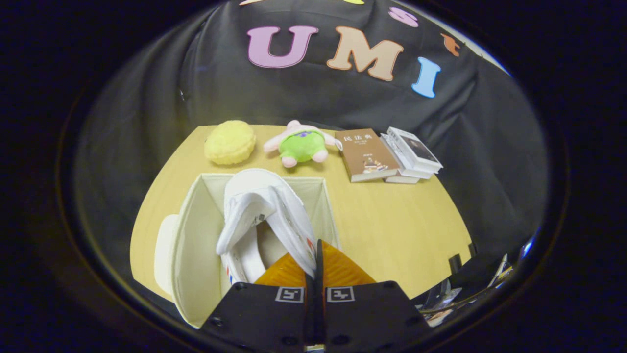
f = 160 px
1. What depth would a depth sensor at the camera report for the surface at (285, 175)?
0.466 m
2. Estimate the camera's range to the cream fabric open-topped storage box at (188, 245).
0.153 m
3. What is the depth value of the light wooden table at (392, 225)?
0.408 m
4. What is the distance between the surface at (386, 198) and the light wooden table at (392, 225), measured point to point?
0.108 m
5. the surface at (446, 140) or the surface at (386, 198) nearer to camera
the surface at (386, 198)
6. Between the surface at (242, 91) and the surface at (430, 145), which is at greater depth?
the surface at (430, 145)
